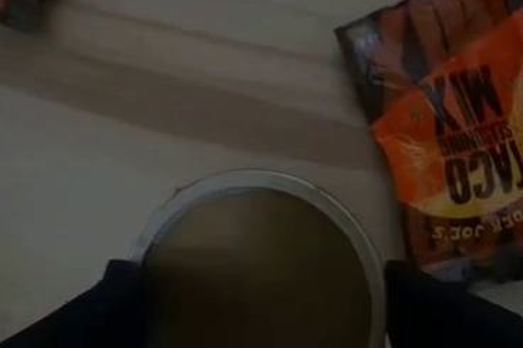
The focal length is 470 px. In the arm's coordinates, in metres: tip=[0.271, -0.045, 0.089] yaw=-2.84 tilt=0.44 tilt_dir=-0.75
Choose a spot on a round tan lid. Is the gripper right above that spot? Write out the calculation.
Round tan lid: at (262, 293)
Spot straight below the gripper: (275, 276)
Gap right in the image ~ 0.000 m
Gap up in the image ~ -0.001 m
Image right, in the arm's axes = (cos(yaw), sin(yaw)) = (cos(-2.84), sin(-2.84)) = (-0.955, -0.297)
Image up, in the arm's axes = (-sin(yaw), cos(yaw)) = (0.297, -0.955)
Move = gap right * image right + gap up * image up = 0.000 * (-0.955, -0.297) + (-0.001) * (0.297, -0.955) = (0.000, 0.001) m
New position = tip + move = (0.271, -0.045) + (0.000, 0.001) = (0.271, -0.044) m
Distance to move = sqrt(0.000**2 + 0.001**2) = 0.001 m
Lined up (within 0.02 m)? 0.001 < 0.02, so yes
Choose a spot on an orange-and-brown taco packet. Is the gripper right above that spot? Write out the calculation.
Orange-and-brown taco packet: at (478, 138)
Spot straight below the gripper: (275, 276)
Gap right in the image ~ 0.069 m
Gap up in the image ~ 0.043 m
Image right, in the arm's axes = (cos(yaw), sin(yaw)) = (cos(-2.84), sin(-2.84)) = (-0.955, -0.297)
Image up, in the arm's axes = (-sin(yaw), cos(yaw)) = (0.297, -0.955)
Move = gap right * image right + gap up * image up = 0.069 * (-0.955, -0.297) + 0.043 * (0.297, -0.955) = (-0.053, -0.062) m
New position = tip + move = (0.271, -0.045) + (-0.053, -0.062) = (0.218, -0.107) m
Distance to move = sqrt((-0.053)**2 + (-0.062)**2) = 0.082 m
Lined up (within 0.02 m)? 0.082 >= 0.02, so no
